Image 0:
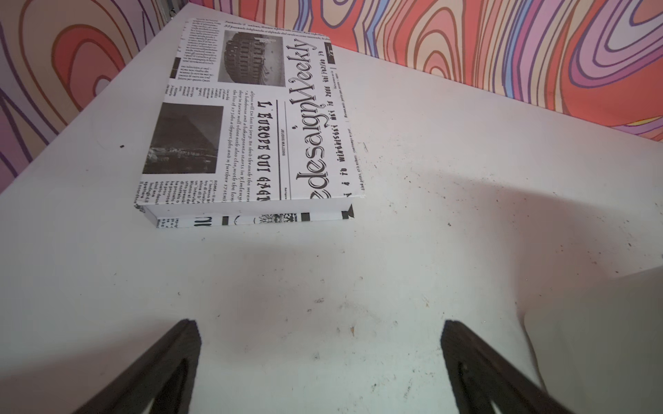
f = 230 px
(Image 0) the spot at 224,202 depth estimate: 18.1 cm
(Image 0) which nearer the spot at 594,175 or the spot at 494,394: The spot at 494,394
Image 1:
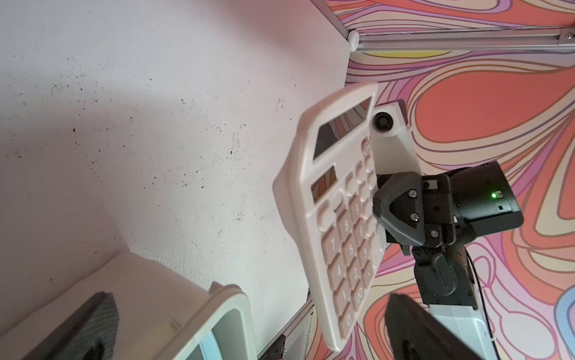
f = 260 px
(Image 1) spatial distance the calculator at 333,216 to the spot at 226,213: 25.3 cm
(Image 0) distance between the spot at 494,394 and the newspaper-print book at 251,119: 24.1 cm
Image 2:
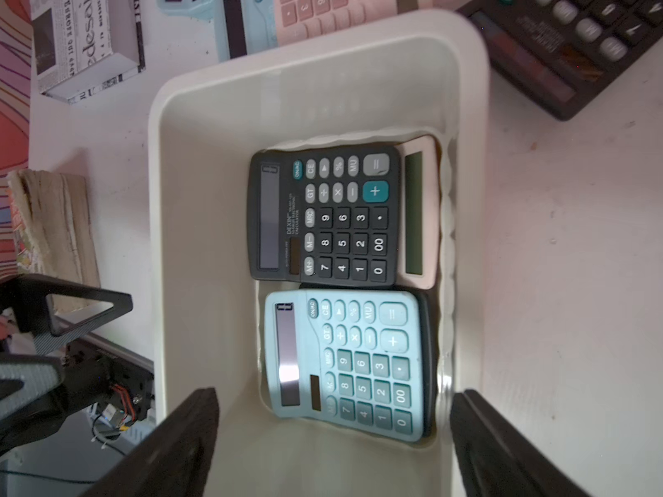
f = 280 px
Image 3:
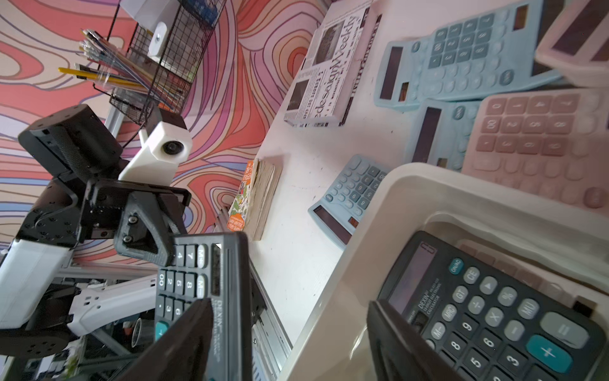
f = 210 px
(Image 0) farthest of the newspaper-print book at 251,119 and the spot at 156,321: The newspaper-print book at 251,119
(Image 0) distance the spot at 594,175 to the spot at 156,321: 59.9 cm
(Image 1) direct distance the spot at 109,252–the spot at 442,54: 77.3 cm
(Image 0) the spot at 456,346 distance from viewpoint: 8.1 cm
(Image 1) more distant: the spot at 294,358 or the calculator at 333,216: The spot at 294,358
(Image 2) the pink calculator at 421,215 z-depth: 23.7 cm
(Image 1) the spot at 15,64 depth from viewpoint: 15.4 cm
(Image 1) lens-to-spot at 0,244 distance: 17.2 cm
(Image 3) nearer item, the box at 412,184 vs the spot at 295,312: The box at 412,184
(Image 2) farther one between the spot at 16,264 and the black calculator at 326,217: The spot at 16,264
